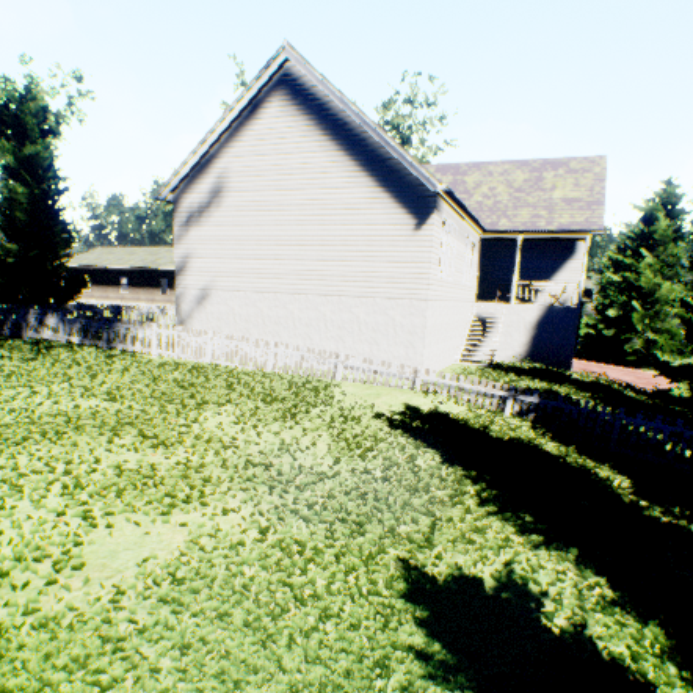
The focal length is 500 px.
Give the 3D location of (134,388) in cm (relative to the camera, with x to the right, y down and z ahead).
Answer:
(-536, 108, 1264)

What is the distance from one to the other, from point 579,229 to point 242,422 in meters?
19.7

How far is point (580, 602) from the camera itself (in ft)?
18.4

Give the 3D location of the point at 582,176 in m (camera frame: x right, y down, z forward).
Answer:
(12.10, -8.57, 26.90)

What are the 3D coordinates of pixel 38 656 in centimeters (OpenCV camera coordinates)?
(-244, 245, 372)

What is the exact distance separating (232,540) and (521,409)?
9.99 metres

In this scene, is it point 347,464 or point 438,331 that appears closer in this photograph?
point 347,464

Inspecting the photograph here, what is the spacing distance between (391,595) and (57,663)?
10.4 ft

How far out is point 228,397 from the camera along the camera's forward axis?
1256 cm

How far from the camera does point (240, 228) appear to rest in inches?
751

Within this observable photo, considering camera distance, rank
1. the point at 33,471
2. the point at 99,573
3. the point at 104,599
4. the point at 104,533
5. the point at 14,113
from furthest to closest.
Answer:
the point at 14,113
the point at 33,471
the point at 104,533
the point at 99,573
the point at 104,599

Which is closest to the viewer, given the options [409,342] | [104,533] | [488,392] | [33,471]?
[104,533]

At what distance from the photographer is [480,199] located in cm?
2731

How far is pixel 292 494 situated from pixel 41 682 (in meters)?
4.07

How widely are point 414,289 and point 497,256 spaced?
1274 centimetres

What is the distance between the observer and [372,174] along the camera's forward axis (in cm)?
1708

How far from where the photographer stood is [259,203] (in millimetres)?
18711

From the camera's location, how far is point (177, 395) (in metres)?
12.2

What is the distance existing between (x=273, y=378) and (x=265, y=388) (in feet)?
4.77

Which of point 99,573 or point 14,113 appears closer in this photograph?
point 99,573

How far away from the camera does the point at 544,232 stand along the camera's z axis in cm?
2407

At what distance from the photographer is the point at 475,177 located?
95.4 ft

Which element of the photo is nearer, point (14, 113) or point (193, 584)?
point (193, 584)
